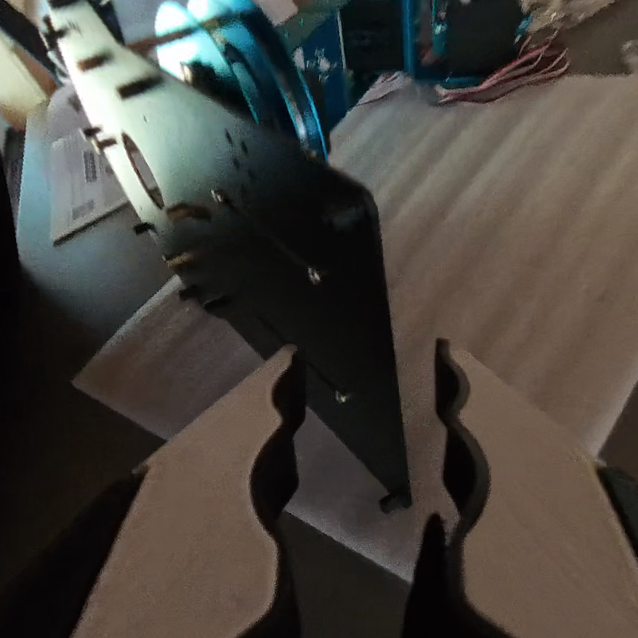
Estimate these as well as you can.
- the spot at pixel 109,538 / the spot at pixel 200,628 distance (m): 0.022
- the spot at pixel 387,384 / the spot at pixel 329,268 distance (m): 0.037
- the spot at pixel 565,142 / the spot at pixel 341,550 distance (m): 0.254
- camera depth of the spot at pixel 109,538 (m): 0.081
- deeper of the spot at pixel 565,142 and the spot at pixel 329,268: spot at pixel 565,142
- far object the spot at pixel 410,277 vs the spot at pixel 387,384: spot at pixel 410,277
